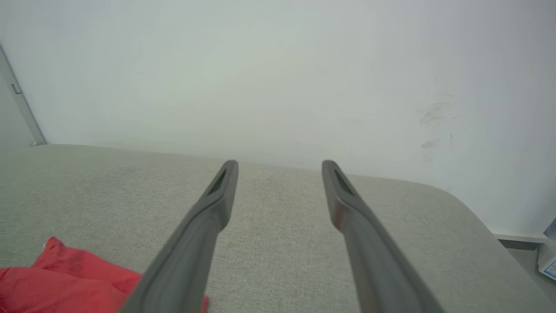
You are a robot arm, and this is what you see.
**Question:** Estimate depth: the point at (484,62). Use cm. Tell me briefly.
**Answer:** The point at (484,62) has a depth from the camera of 48.7 cm.

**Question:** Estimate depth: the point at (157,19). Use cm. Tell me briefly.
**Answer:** The point at (157,19) has a depth from the camera of 55.2 cm.

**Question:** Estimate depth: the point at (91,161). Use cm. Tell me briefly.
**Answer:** The point at (91,161) has a depth from the camera of 46.5 cm.

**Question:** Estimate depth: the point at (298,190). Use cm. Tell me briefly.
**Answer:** The point at (298,190) has a depth from the camera of 40.4 cm.

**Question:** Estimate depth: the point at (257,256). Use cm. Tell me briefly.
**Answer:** The point at (257,256) has a depth from the camera of 26.7 cm.

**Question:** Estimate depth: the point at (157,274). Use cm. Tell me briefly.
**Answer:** The point at (157,274) has a depth from the camera of 5.4 cm.

